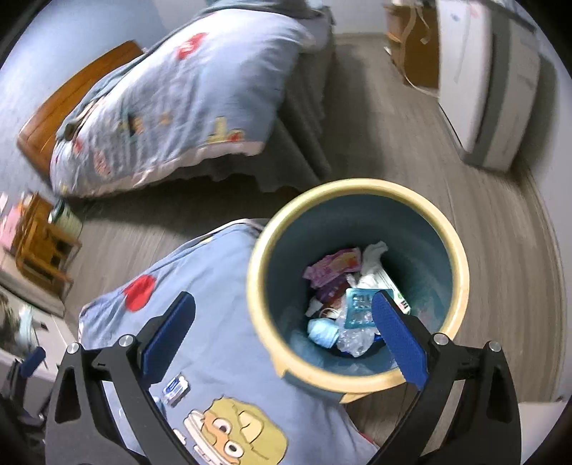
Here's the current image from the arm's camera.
Of the point at x=116, y=199 and the yellow-rimmed teal bin at x=461, y=271, which lies nearer to the camera? the yellow-rimmed teal bin at x=461, y=271
Report the depth value at the point at x=343, y=165. approximately 661 millimeters
In three-dimensional space, how far apart are the point at x=173, y=61 and the point at x=251, y=298? approximately 474 millimeters
Please identify which of the point at x=108, y=134 and the point at x=173, y=61 is nearest the camera. the point at x=173, y=61
Give the depth of the point at x=251, y=298 relative to the camera. approximately 240 millimeters
